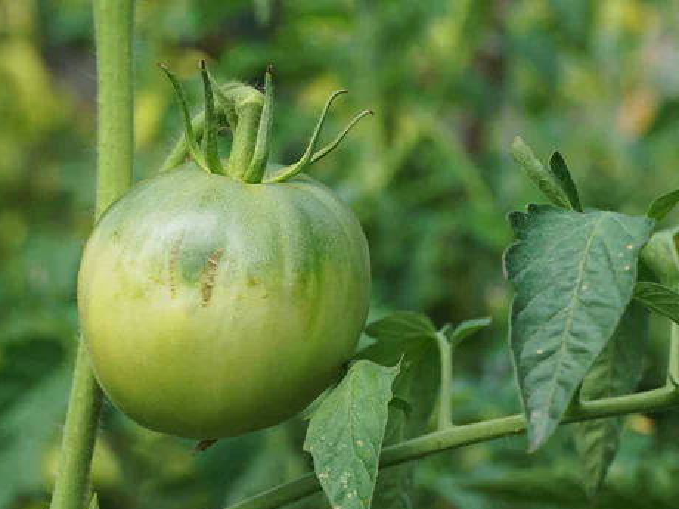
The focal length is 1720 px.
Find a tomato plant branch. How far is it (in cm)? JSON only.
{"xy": [388, 462], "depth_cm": 44.3}
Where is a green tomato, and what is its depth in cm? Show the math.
Location: (220, 300)
Endpoints: (87, 344), (368, 253)
Apparent size = √((368 − 87)² + (344 − 253)²) = 295 px
Real size ≈ 7.2 cm
Distance = focal length × real size / apparent size = 1720 × 7.2 / 295 = 42.0 cm
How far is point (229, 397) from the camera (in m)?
0.42
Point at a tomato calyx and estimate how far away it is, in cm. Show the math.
Location: (244, 130)
Endpoints: (183, 123), (338, 143)
Apparent size = √((338 − 183)² + (143 − 123)²) = 156 px
Real size ≈ 4.0 cm
Distance = focal length × real size / apparent size = 1720 × 4.0 / 156 = 44.1 cm
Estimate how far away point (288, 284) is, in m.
0.41
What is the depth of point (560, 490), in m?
0.58
